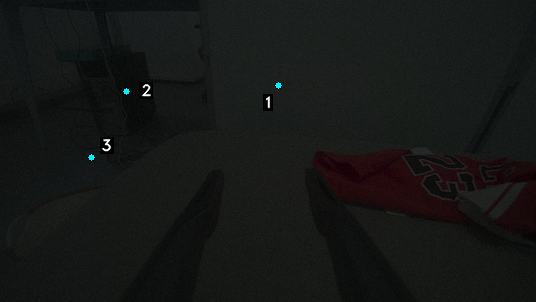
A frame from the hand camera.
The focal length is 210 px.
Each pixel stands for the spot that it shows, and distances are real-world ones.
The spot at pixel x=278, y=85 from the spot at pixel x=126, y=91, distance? roughly 0.938 metres
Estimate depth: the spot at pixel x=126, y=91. roughly 1.140 metres
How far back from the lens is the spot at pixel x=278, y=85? roughly 0.705 metres
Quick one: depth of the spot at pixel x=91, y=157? roughly 1.083 metres
